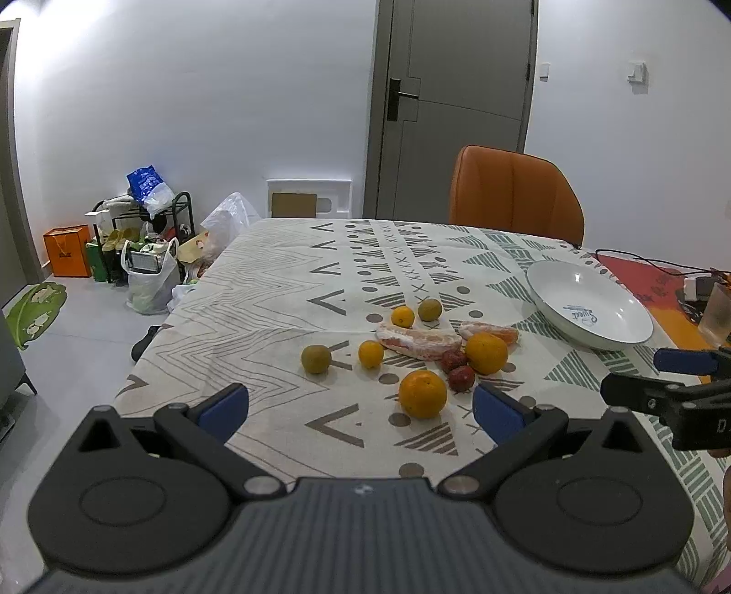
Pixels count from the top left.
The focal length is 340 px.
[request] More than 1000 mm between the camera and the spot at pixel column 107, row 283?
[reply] yes
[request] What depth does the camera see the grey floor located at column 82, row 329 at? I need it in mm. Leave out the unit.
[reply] 1342
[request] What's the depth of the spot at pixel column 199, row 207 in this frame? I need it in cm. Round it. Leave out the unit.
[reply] 173
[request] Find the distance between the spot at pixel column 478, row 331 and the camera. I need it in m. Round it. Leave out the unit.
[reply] 0.34
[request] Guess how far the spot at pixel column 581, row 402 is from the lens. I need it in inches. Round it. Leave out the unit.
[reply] 11
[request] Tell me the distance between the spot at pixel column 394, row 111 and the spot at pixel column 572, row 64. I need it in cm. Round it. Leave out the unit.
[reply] 95
